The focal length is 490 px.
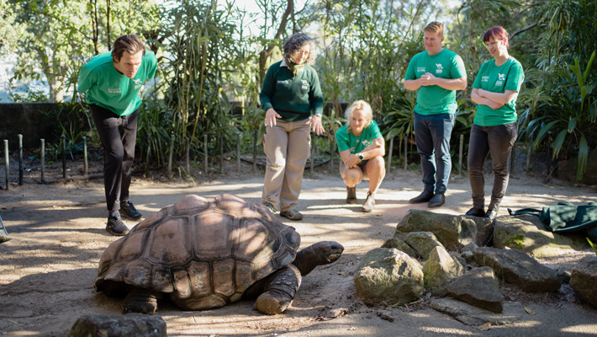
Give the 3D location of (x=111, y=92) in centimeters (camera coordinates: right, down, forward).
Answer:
(-167, -68, 438)

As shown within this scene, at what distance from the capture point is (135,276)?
2.96 meters

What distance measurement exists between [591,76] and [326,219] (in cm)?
520

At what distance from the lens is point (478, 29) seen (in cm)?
1266

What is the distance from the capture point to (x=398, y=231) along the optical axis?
4258 mm

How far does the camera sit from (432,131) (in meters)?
5.47

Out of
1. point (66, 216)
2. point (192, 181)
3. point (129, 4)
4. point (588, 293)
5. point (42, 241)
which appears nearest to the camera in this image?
point (588, 293)

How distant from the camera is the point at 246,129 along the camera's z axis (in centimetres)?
856

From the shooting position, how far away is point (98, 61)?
14.3ft

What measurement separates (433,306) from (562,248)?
1697mm

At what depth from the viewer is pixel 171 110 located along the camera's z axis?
7.69m

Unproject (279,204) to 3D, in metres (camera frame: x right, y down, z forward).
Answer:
(-0.22, 0.41, 5.64)

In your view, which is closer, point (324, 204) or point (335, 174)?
point (324, 204)

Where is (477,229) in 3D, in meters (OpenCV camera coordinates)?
(1.56, 0.53, 4.29)

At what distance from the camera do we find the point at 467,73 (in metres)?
8.70

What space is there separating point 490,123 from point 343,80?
4822 millimetres

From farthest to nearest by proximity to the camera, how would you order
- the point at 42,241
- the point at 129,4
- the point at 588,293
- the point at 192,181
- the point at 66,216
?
1. the point at 129,4
2. the point at 192,181
3. the point at 66,216
4. the point at 42,241
5. the point at 588,293

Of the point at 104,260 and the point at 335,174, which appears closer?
the point at 104,260

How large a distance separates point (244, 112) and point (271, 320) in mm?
6051

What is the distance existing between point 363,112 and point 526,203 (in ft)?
7.41

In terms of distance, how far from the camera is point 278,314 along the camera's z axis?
3014 millimetres

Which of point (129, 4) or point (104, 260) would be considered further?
point (129, 4)

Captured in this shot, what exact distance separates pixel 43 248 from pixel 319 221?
2568 millimetres
